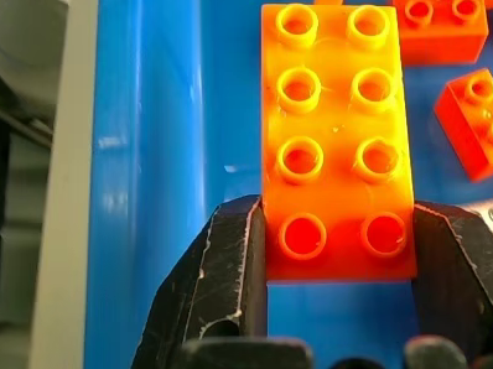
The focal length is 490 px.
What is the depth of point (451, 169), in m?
0.17
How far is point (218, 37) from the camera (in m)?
0.19
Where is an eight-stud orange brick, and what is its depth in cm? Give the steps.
Position in the image: (337, 143)
Edges: (263, 141), (407, 135)
Span in pixels = sqrt((407 - 263)**2 + (141 - 135)**2) = 144 px
True span ~ 3.0 cm
Depth = focal length * true span / span in pixels = 490 * 3.0 / 144 = 10.2 cm
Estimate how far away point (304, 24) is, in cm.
11.3
